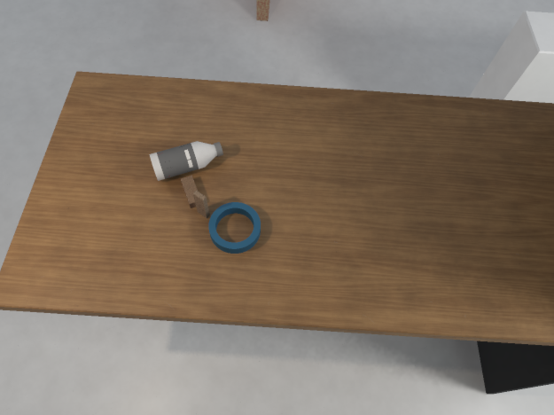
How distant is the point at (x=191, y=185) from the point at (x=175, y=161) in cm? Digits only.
6
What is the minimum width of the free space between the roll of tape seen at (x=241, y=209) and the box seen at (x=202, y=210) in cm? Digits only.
1
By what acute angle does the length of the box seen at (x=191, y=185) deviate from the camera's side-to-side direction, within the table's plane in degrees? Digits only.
68
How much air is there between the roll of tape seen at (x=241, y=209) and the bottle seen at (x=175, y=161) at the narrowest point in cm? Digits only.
10
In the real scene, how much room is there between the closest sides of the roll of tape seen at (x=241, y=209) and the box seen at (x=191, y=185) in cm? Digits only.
4
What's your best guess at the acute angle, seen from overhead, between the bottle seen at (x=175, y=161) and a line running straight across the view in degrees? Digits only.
21
